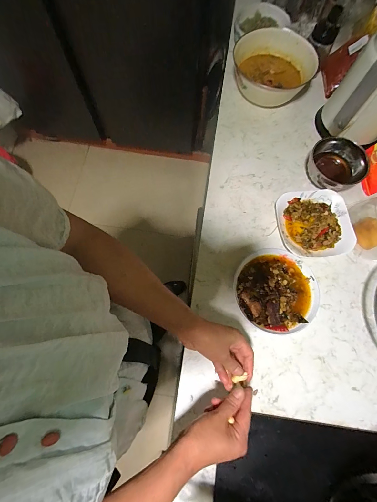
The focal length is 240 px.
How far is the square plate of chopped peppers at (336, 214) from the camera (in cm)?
52.1
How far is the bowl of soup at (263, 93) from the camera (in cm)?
61.1
